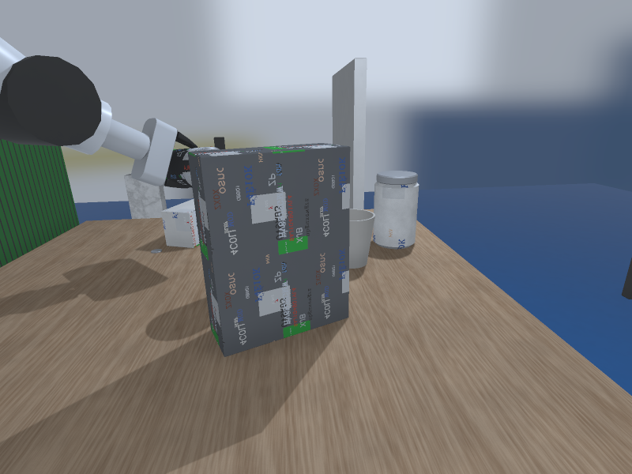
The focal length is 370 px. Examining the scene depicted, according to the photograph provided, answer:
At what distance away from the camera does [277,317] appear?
0.418m

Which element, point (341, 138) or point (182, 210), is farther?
point (341, 138)

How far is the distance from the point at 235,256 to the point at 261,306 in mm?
68

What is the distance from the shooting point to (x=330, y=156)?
393 mm

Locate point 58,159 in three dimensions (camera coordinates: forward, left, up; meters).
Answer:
(0.879, 0.617, 0.187)

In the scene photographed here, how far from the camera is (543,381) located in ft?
1.164

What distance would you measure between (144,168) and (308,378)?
1.261 feet

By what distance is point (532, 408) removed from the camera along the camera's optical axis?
12.70 inches

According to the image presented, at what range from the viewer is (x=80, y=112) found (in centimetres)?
43.9

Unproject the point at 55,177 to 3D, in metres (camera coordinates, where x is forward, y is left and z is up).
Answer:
(0.864, 0.614, 0.141)

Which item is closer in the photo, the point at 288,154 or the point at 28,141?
the point at 288,154

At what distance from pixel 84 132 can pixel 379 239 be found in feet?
1.633

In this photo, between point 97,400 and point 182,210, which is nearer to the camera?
point 97,400

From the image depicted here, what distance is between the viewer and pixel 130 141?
0.516 metres

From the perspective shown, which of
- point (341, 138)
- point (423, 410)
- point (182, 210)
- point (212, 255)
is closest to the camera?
point (423, 410)

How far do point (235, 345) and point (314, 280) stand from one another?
0.114 metres

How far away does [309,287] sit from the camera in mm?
428

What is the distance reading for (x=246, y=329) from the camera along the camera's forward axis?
403mm

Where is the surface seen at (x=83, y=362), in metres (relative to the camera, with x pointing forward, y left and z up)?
(0.397, 0.252, -0.136)

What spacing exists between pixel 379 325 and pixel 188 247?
17.44 inches

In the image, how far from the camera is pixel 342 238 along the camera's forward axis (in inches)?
16.98

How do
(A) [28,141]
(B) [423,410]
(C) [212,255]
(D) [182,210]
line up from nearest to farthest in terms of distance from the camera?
(B) [423,410]
(C) [212,255]
(A) [28,141]
(D) [182,210]

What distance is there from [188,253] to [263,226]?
37.6 cm
